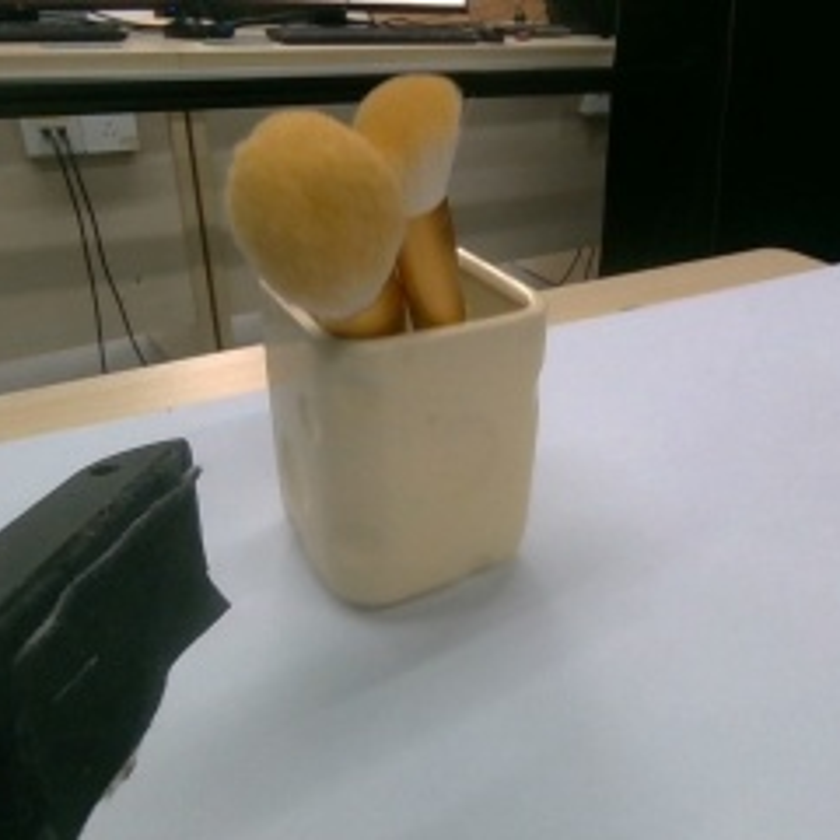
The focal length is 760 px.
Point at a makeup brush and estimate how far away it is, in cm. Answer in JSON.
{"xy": [407, 117], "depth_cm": 19.4}
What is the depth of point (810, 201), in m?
1.329
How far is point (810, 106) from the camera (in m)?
1.278
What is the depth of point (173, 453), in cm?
8.6
